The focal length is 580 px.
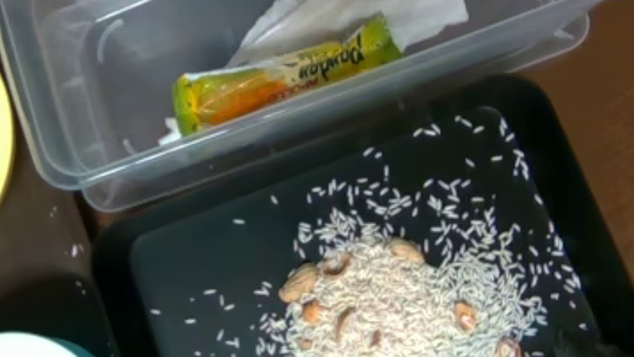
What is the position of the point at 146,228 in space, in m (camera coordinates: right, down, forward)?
(-0.106, 0.031, 0.349)

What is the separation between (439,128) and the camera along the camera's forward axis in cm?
35.4

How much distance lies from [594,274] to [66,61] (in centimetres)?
34.1

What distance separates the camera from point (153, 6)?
36.3 centimetres

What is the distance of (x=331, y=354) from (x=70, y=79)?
0.236 meters

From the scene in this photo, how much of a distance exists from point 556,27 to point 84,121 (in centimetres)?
28.7

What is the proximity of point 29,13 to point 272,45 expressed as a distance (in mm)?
136

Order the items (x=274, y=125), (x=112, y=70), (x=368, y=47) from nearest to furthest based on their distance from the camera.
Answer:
(x=274, y=125)
(x=368, y=47)
(x=112, y=70)

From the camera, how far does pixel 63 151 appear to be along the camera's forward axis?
28.7 centimetres

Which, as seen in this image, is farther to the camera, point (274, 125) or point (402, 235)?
point (402, 235)

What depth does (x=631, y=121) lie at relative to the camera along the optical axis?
14.21 inches

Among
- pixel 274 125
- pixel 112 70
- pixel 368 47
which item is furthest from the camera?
pixel 112 70

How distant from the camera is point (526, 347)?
0.344 meters

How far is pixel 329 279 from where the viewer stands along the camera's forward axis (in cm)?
34.6

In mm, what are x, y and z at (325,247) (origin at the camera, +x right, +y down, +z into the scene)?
(4, 41, 348)

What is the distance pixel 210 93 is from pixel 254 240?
9.3 cm

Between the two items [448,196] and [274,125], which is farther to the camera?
[448,196]

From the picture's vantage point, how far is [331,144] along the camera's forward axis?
1.157 ft

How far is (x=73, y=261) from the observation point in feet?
1.144

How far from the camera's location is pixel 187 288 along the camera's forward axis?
34.7cm

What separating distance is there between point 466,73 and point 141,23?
8.10 inches

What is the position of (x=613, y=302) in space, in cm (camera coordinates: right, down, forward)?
(16.2, 6.8, 34.0)

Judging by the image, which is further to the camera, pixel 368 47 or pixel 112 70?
pixel 112 70
